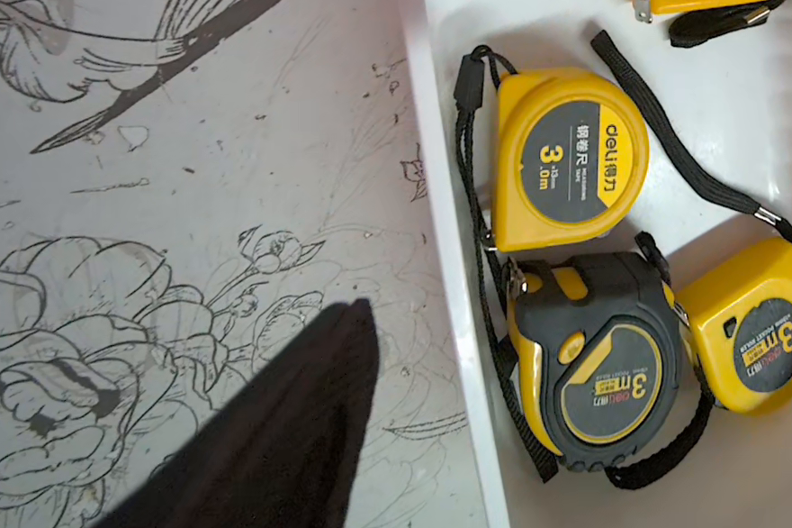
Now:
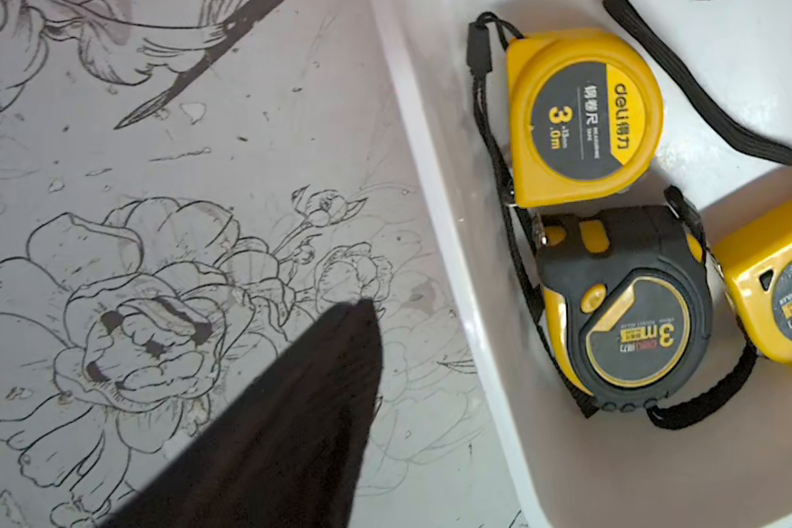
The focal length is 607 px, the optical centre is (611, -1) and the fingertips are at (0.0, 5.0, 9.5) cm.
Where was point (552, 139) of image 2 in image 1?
[540, 179]
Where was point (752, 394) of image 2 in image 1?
[710, 447]
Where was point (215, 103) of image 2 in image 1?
[161, 127]
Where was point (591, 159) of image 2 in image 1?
[577, 201]
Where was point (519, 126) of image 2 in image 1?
[508, 164]
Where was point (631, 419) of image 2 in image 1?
[591, 481]
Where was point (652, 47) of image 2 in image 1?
[634, 90]
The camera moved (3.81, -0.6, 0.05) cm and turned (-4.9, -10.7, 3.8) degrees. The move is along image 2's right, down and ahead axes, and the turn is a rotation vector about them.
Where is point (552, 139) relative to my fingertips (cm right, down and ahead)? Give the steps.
Same point in image 1: (540, 179)
Lens distortion: small
Corrected for the turn = (540, 179) rotated by (4.9, 10.7, -3.8) degrees = (664, 124)
Shift in x = 664 - 552 = 112 px
Pixels from centre = 664 - 611 = 53 px
Depth = (focal length · move right - pixels from centre · move ahead) / shift = (607 · 3.81 - 53 · 0.05) / 112 = (2312.67 - 2.65) / 112 = 2310.02 / 112 = 20.6 cm
Right of the camera ≈ -2.0 cm
Down from the camera ≈ 4.5 cm
From the fingertips = (right, down, depth) - fingertips = (-2.0, 4.5, 20.6) - (0.0, 5.0, 9.5) = (-2.0, -0.5, 11.1) cm
Between the fingers? no
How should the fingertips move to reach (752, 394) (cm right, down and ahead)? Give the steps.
Same point in image 1: (710, 447)
Lens distortion: small
Corrected for the turn = (710, 447) rotated by (4.9, 10.7, -3.8) degrees = (850, 381)
Shift in x = 850 - 752 = 98 px
Pixels from centre = 850 - 611 = 239 px
Depth = (focal length · move right - pixels from centre · move ahead) / shift = (607 · 3.81 - 239 · 0.05) / 98 = (2312.67 - 11.95) / 98 = 2300.72 / 98 = 23.5 cm
Right of the camera ≈ 5.5 cm
Down from the camera ≈ 14.3 cm
From the fingertips = (right, down, depth) - fingertips = (5.5, 14.3, 23.5) - (0.0, 5.0, 9.5) = (5.5, 9.3, 14.0) cm
Between the fingers? no
